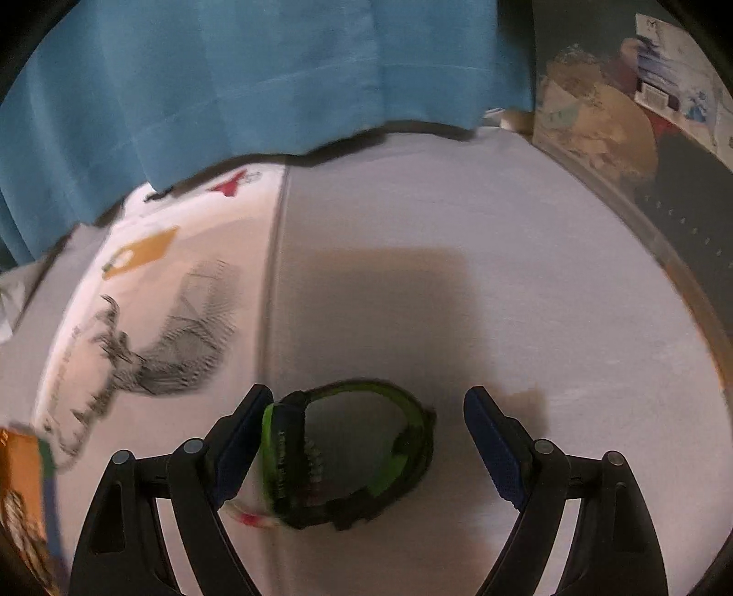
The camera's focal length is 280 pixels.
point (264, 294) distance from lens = 7.1 inches.
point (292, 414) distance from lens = 3.7 inches.
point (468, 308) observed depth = 6.2 inches.
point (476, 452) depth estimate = 4.3 inches.
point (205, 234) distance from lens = 9.3 inches.
